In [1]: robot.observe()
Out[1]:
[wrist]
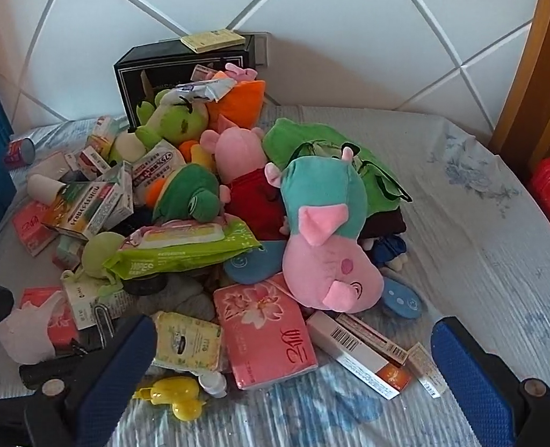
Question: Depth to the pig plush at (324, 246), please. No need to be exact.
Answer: 34 cm

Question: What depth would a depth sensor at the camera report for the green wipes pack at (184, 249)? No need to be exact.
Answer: 33 cm

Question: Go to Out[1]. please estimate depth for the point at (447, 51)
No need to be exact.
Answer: 62 cm

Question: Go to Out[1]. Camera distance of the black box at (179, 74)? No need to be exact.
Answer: 58 cm

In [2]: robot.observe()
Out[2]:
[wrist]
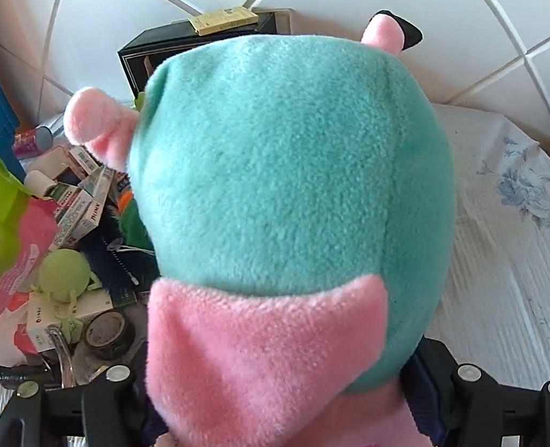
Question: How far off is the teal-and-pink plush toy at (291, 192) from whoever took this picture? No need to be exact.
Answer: 7 cm

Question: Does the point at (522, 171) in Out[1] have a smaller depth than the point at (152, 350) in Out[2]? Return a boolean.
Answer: False

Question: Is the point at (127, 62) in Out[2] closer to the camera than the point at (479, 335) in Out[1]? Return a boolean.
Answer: False

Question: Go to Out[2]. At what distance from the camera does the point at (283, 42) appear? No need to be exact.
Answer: 8 cm

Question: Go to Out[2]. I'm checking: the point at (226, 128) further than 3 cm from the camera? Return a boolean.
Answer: True

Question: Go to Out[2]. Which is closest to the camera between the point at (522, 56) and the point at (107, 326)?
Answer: The point at (107, 326)

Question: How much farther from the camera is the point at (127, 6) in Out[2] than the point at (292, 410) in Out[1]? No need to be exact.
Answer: 21 cm

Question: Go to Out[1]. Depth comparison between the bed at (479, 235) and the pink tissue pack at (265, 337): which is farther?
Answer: The bed

